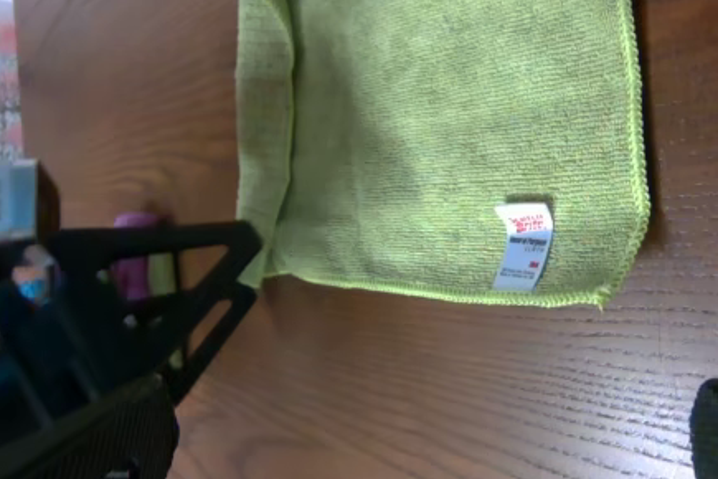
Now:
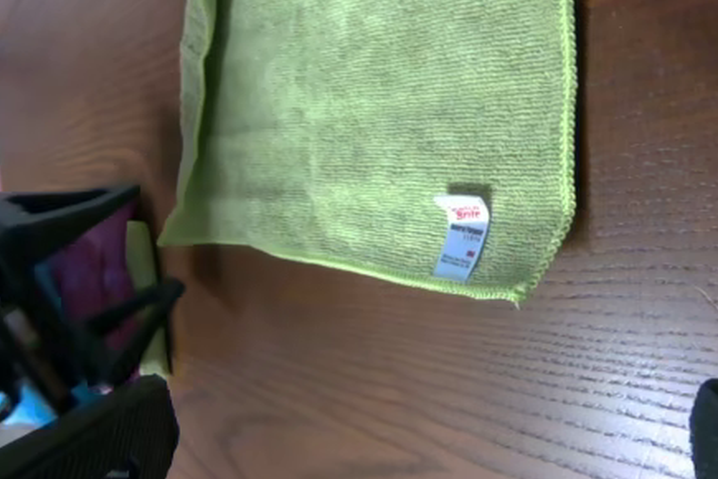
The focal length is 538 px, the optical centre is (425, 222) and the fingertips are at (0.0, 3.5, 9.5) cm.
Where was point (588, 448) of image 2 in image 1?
out of view
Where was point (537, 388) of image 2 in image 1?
[555, 423]
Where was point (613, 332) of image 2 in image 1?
[631, 371]
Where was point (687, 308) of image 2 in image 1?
[705, 350]
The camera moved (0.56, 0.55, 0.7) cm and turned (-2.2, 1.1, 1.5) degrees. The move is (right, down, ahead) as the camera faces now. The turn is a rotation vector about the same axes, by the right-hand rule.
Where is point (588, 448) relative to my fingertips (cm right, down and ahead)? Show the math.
Match in image 1: out of view, so can't triangulate
Estimated depth ≈ 19.5 cm
Right of the camera = (x - centre x) × depth / focal length = (588 - 425) × 19.5 / 538 = 5.9 cm
Down from the camera = (y - centre y) × depth / focal length = (448 - 222) × 19.5 / 538 = 8.2 cm
Offset = (right, down, depth) - fingertips = (5.9, 8.2, 19.5) - (0.0, 3.5, 9.5) = (5.9, 4.7, 10.0) cm
Between the fingers? no
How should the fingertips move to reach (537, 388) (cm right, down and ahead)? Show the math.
Match in image 1: (555, 423)
Lens distortion: small
Without the rotation = (555, 423) rotated by (2.2, -1.1, -1.5) degrees = (547, 396)
Parallax in x = 547 - 537 = 10 px
Pixels from centre = 547 - 425 = 122 px
Depth = (focal length × move right - pixels from centre × move ahead) / parallax = (538 × 0.56 - 122 × 0.7) / 10 = (301.28 - 85.4) / 10 = 215.88 / 10 = 21.6 cm
Right of the camera = (x - centre x) × depth / focal length = (537 - 425) × 21.6 / 538 = 4.5 cm
Down from the camera = (y - centre y) × depth / focal length = (388 - 222) × 21.6 / 538 = 6.7 cm
Offset = (right, down, depth) - fingertips = (4.5, 6.7, 21.6) - (0.0, 3.5, 9.5) = (4.5, 3.2, 12.1) cm
Between the fingers? no
